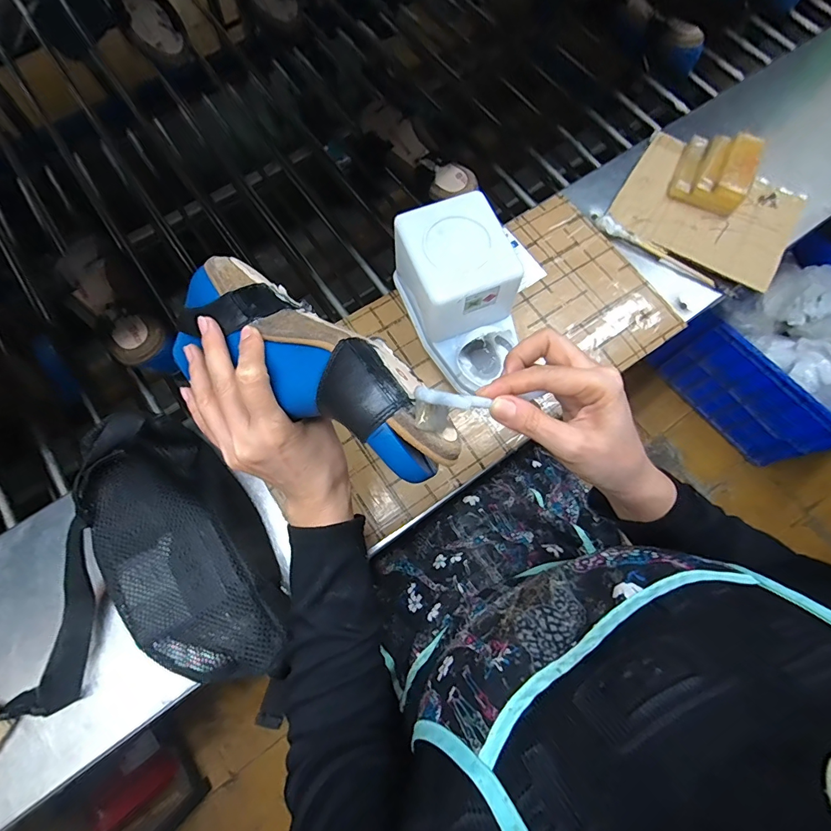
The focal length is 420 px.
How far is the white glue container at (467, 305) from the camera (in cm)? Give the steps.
Edge pixels: (422, 206), (499, 377)
Actual size ≈ 19.6 cm
Size in pixels = √((499 - 422)² + (377 - 206)²) = 188 px
Distance from the camera = focal length · actual size / size in pixels = 420 · 19.6 / 188 = 43.8 cm
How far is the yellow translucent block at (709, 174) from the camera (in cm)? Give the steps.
Edge pixels: (746, 133), (718, 215)
Actual size ≈ 11.1 cm
Size in pixels = √((746 - 718)² + (215 - 133)²) = 87 px
Distance from the camera = focal length · actual size / size in pixels = 420 · 11.1 / 87 = 53.6 cm
